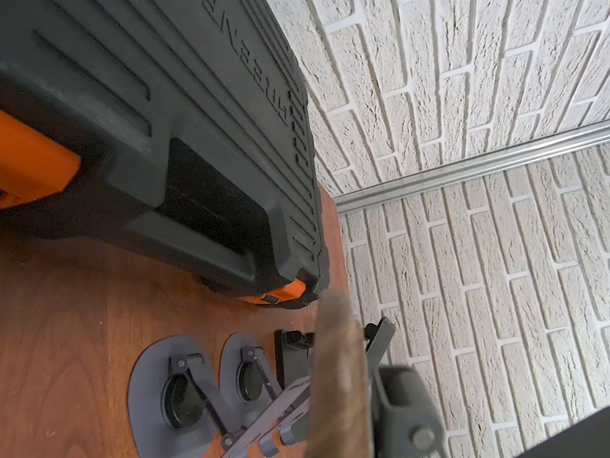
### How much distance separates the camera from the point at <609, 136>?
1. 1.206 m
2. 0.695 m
2. 0.695 m

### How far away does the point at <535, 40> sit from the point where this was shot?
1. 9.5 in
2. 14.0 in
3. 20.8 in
3. 20.8 in

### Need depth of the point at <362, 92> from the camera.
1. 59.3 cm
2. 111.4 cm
1. 59.3 cm

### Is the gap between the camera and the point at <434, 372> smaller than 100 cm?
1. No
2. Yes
2. Yes

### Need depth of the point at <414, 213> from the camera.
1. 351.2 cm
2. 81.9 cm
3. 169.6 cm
2. 81.9 cm

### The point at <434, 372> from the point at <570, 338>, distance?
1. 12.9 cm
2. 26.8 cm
2. 26.8 cm

